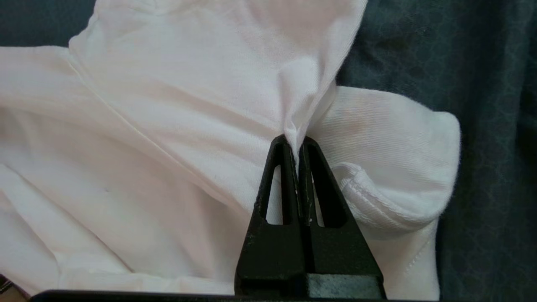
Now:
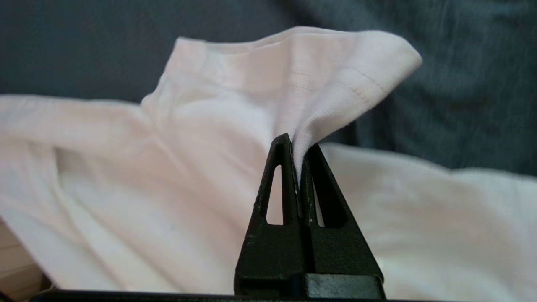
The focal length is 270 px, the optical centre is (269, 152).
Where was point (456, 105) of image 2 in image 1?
[383, 44]
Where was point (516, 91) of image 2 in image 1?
[439, 29]
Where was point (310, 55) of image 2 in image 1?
out of view
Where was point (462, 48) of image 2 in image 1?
out of view
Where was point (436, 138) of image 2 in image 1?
[363, 79]
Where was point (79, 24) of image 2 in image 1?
out of view
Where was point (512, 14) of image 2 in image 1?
out of view
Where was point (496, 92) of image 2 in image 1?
[421, 30]
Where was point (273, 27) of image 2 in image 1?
out of view
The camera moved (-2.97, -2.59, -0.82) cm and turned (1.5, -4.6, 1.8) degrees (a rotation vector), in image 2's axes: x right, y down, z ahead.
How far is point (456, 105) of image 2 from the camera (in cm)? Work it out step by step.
Match in image 1: (383, 44)
Lens distortion: small
With the camera's turn undone = (383, 44) rotated by (-1.5, 4.6, -1.8) degrees = (405, 44)
Shift in y = 44 - 105 = -61 px
Pixels from centre = 44 - 152 = -108 px
Depth = (focal length · move down - pixels from centre · move ahead) / shift = (270 · (-2.59) - (-108) · (-0.82)) / (-61) = (-699.3 - 88.56) / (-61) = -787.86 / (-61) = 12.9 cm
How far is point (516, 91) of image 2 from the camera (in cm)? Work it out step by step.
Match in image 1: (439, 29)
Lens distortion: small
With the camera's turn undone = (439, 29) rotated by (-1.5, 4.6, -1.8) degrees = (464, 25)
Shift in y = 25 - 91 = -66 px
Pixels from centre = 25 - 152 = -127 px
Depth = (focal length · move down - pixels from centre · move ahead) / shift = (270 · (-2.59) - (-127) · (-0.82)) / (-66) = (-699.3 - 104.14) / (-66) = -803.44 / (-66) = 12.2 cm
